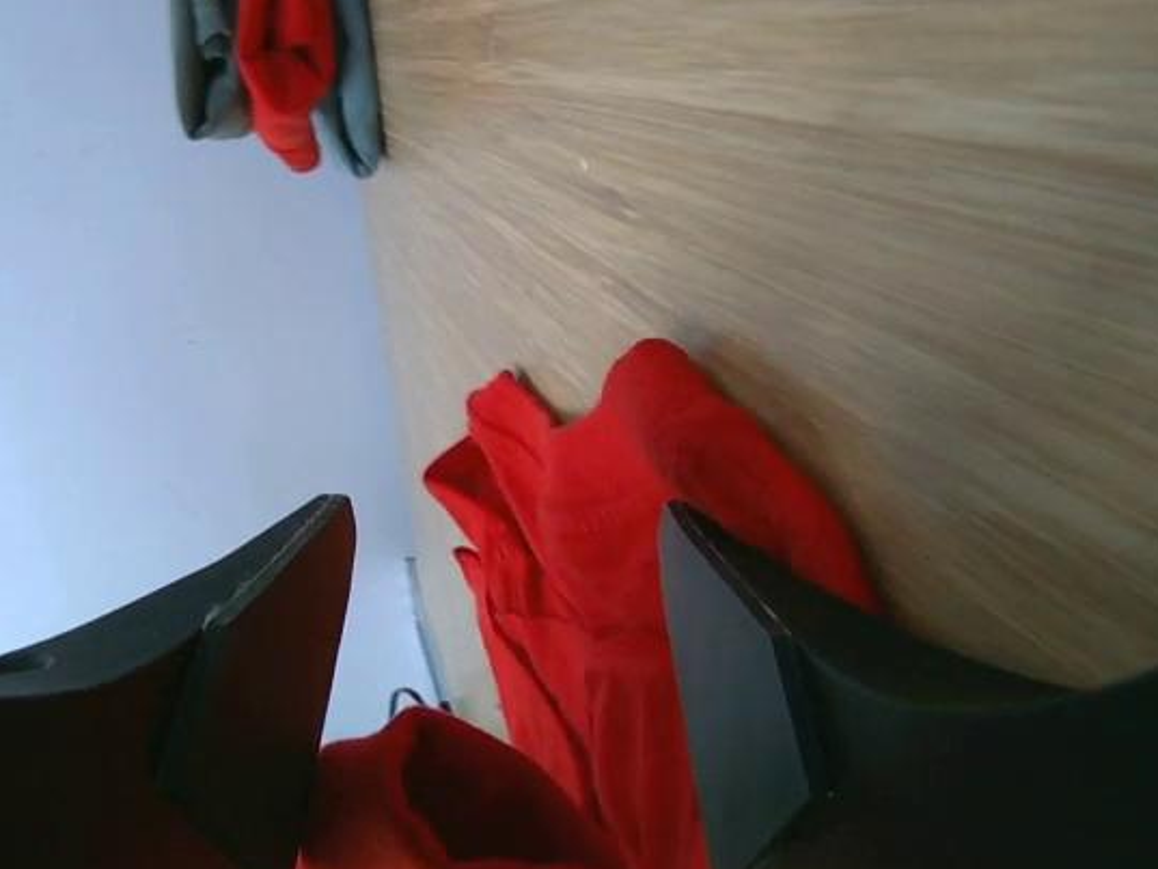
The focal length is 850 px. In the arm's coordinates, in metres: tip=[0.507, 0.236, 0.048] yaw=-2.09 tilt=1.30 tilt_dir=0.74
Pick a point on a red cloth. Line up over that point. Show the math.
Red cloth: pixel (287, 52)
Where the gripper would land: (645, 482)
Error right in the picture ≈ -0.350 m
Error up in the picture ≈ 0.015 m
Picture right, in the arm's axes = (cos(yaw), sin(yaw)) = (cos(-2.09), sin(-2.09)) = (-0.496, -0.868)
Picture up, in the arm's axes = (-sin(yaw), cos(yaw)) = (0.868, -0.496)
Move = error right · picture right + error up · picture up = -0.350 · (-0.496, -0.868) + 0.015 · (0.868, -0.496) = (0.187, 0.296) m
New position = tip + move = (0.507, 0.236) + (0.187, 0.296) = (0.694, 0.532) m
Distance to move = √(0.187² + 0.296²) = 0.350 m
Lined up already (within 0.02 m)? 0.350 ≥ 0.02, so no
